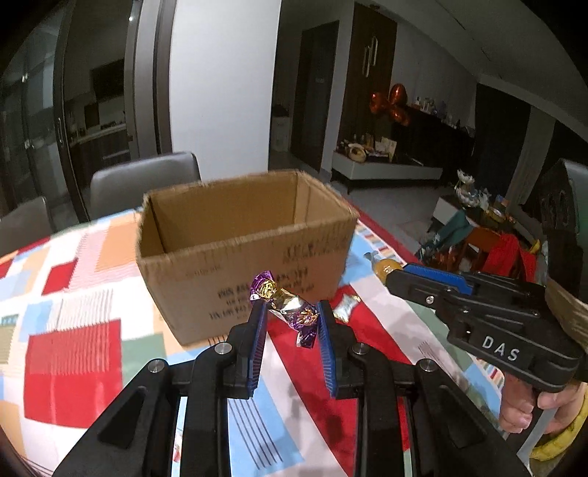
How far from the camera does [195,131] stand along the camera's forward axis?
1068 millimetres

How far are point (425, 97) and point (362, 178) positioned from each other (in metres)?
1.802

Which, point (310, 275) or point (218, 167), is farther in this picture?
point (218, 167)

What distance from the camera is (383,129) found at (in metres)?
2.330

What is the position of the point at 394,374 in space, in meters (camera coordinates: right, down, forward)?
(0.037, 0.045, 0.066)

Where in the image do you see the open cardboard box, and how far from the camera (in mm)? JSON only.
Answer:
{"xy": [243, 257], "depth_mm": 201}

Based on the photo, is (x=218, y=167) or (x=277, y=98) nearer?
(x=218, y=167)

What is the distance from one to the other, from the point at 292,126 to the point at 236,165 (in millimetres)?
2384

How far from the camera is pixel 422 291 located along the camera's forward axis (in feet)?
0.391

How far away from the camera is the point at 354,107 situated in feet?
6.850

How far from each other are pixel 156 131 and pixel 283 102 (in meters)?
2.634

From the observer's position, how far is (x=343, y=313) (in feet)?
1.021

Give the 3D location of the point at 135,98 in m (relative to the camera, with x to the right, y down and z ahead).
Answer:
(-0.961, -0.933, 0.904)

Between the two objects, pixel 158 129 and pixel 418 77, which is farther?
pixel 418 77

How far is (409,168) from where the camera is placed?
8.262 ft

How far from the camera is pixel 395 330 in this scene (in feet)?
0.984

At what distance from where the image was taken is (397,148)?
2.449 m

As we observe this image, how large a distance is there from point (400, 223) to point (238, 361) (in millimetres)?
2259
